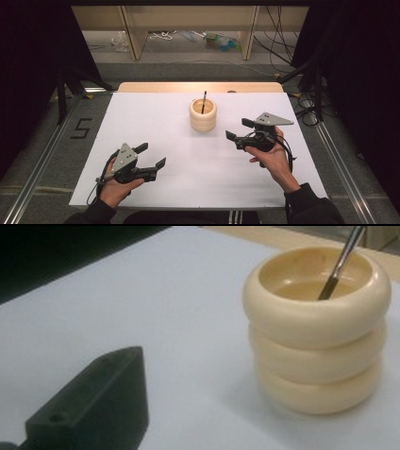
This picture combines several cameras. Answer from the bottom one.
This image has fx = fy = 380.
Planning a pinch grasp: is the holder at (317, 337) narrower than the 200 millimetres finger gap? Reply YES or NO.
YES.

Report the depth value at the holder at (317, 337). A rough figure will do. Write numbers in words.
Two hundred thirty-one millimetres.

